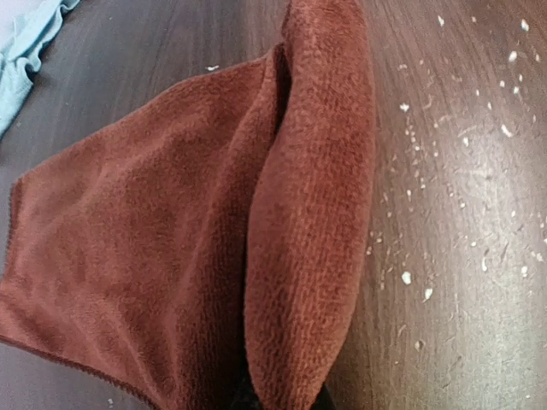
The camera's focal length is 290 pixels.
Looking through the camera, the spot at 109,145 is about 14.0 centimetres away.
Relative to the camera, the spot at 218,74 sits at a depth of 12.1 centimetres.
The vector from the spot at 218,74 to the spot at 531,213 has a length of 14.7 centimetres.
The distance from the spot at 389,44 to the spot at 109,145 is 15.7 centimetres.
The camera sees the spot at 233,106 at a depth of 11.5 centimetres.
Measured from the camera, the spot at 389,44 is 11.5 centimetres away.
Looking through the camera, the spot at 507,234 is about 8.5 centimetres away.
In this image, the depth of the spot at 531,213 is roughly 8.3 centimetres.
